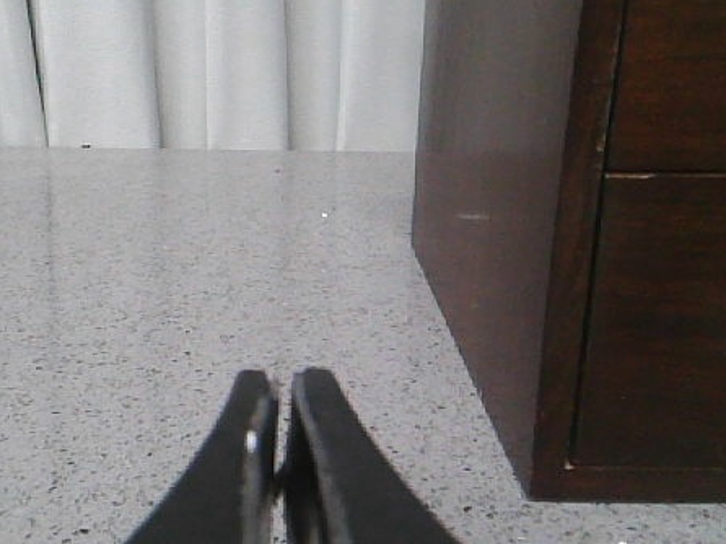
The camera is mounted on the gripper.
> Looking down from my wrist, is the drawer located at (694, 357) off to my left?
No.
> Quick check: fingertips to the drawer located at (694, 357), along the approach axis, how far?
The drawer located at (694, 357): 0.123 m.
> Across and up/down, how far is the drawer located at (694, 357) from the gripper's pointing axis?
Move the gripper 0.132 m to the right and 0.065 m down.
